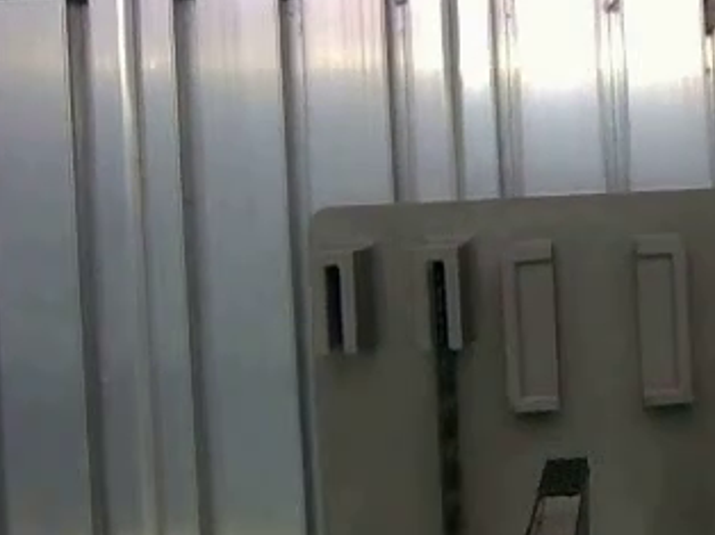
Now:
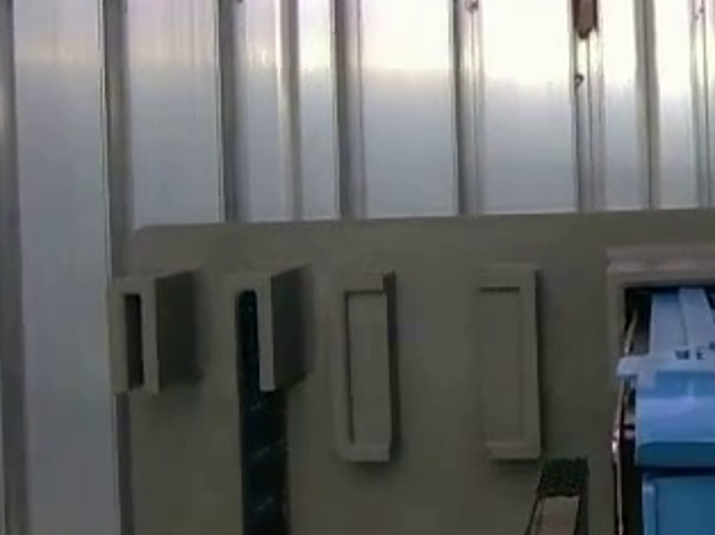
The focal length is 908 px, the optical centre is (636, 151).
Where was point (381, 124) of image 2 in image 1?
[537, 113]
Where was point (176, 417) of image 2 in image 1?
[358, 379]
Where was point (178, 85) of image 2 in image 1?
[350, 81]
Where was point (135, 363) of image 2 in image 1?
[335, 326]
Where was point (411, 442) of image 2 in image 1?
[572, 395]
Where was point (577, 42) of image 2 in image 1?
[705, 38]
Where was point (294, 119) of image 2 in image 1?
[456, 110]
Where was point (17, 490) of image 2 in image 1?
[206, 450]
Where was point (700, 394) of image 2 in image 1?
out of view
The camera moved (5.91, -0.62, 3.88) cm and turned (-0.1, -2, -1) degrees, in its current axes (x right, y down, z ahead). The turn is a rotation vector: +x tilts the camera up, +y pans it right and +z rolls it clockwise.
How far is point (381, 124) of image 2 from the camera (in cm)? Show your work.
Same point in image 1: (537, 113)
Lens distortion: small
With the camera's turn undone = (537, 113) rotated by (0.1, 2, 1) degrees = (570, 110)
Parallax in x = 570 - 381 = 189 px
Pixels from centre = 570 - 636 = -66 px
Depth = (focal length · move right - pixels from centre · move ahead) / parallax = (908 · 5.91 - (-66) · 3.88) / 189 = (5366.28 - (-256.08)) / 189 = 5622.36 / 189 = 29.7 cm
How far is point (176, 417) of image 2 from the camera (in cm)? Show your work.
Same point in image 1: (358, 379)
Lens distortion: small
With the camera's turn undone = (358, 379) rotated by (0.1, 2, 1) degrees = (389, 370)
Parallax in x = 389 - 176 = 213 px
Pixels from centre = 389 - 636 = -247 px
Depth = (focal length · move right - pixels from centre · move ahead) / parallax = (908 · 5.91 - (-247) · 3.88) / 213 = (5366.28 - (-958.36)) / 213 = 6324.64 / 213 = 29.7 cm
